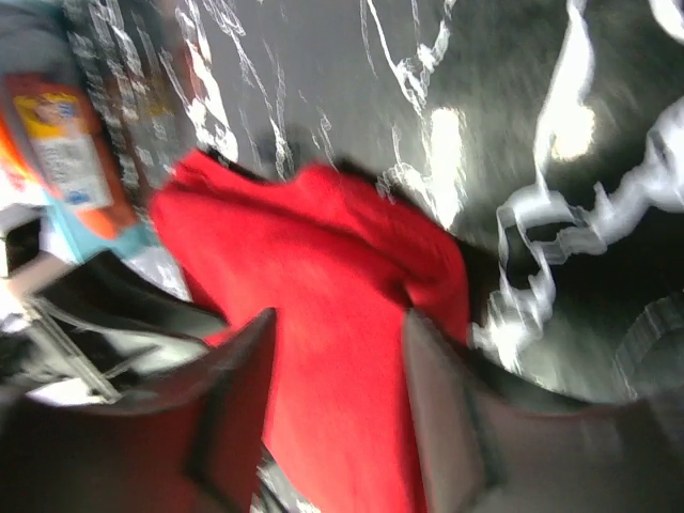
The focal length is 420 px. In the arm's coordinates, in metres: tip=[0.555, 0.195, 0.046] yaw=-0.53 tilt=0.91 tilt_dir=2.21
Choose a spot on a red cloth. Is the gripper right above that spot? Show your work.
Red cloth: at (314, 248)
Going straight down, the gripper lands at: (369, 300)
Error right in the image ~ -0.035 m
Error up in the image ~ 0.006 m
Image right, in the arm's axes = (cos(yaw), sin(yaw)) = (cos(-0.53), sin(-0.53)) = (0.863, -0.506)
Image up, in the arm's axes = (-sin(yaw), cos(yaw)) = (0.506, 0.863)
Move = error right * image right + error up * image up = -0.035 * (0.863, -0.506) + 0.006 * (0.506, 0.863) = (-0.027, 0.023) m
Target = tip + move = (0.555, 0.195) + (-0.027, 0.023) = (0.528, 0.218) m
Distance to move = sqrt((-0.027)**2 + 0.023**2) = 0.035 m
Lined up (within 0.02 m)? 0.035 >= 0.02, so no
